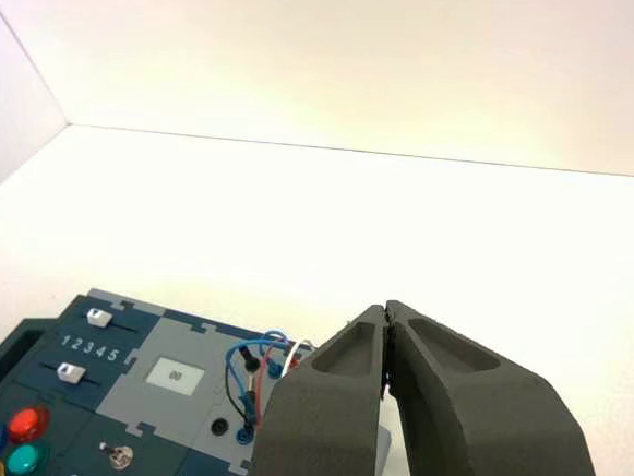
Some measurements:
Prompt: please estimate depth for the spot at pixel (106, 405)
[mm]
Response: 407 mm or so.

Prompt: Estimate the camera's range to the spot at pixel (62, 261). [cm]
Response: It's about 67.5 cm away.

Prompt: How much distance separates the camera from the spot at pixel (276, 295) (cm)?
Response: About 56.1 cm from the camera.

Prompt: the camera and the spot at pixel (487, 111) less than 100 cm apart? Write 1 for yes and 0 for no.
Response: 1

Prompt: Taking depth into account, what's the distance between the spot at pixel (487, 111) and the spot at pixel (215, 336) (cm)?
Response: approx 43.9 cm

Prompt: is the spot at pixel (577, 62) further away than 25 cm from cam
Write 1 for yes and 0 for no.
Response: 1

